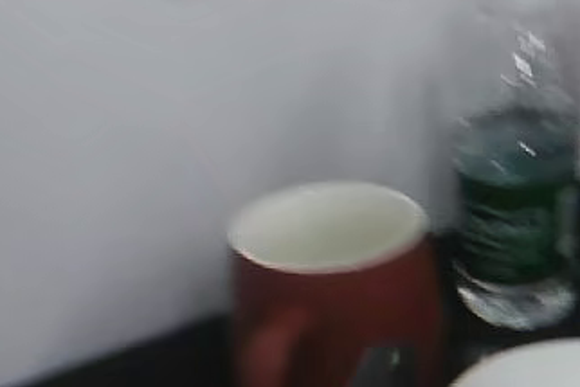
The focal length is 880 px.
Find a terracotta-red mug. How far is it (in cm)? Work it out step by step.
Position in the image: (335, 276)
Edges: (237, 337), (442, 311)
Apparent span = √((442 - 237)² + (337 - 311)²) = 207 px
Real span ≈ 7.7 cm
Distance = focal length · real span / apparent span = 880 · 7.7 / 207 = 32.7 cm
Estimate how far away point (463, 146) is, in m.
0.38
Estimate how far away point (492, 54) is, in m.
0.37
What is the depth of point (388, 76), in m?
0.45
